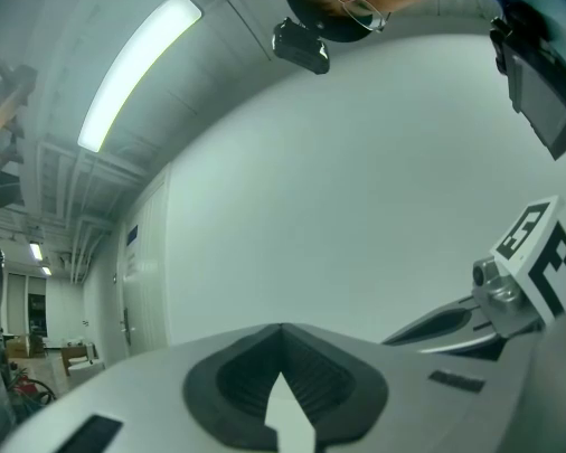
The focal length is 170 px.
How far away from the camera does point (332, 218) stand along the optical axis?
0.45 metres

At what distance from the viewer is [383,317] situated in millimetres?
338

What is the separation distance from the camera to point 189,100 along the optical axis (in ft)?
2.89

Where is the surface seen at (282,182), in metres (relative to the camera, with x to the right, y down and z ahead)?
(-0.001, -0.144, 0.553)

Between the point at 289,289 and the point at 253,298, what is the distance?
0.13m

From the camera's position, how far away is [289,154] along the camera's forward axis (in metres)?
0.57

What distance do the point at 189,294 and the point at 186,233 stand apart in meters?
0.28

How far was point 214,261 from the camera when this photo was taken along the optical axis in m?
0.61

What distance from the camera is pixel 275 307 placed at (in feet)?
1.51

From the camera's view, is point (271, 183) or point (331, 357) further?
point (271, 183)

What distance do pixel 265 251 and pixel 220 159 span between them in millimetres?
495

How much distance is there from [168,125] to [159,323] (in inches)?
51.29

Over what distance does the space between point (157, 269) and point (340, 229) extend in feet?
3.18

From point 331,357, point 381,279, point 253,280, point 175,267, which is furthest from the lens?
point 175,267

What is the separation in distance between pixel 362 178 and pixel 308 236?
0.734 ft

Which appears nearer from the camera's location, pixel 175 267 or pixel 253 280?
pixel 253 280

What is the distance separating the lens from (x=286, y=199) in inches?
20.91

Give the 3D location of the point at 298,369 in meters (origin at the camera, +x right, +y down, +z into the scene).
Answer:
(0.009, 0.079, 0.074)

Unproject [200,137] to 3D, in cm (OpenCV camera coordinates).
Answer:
(-46.7, -52.7, 87.0)

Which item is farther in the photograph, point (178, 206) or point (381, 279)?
point (178, 206)

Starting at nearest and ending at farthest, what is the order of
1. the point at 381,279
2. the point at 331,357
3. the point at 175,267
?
the point at 331,357 → the point at 381,279 → the point at 175,267

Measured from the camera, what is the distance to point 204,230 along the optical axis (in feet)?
2.20

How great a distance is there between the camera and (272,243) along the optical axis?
0.52m
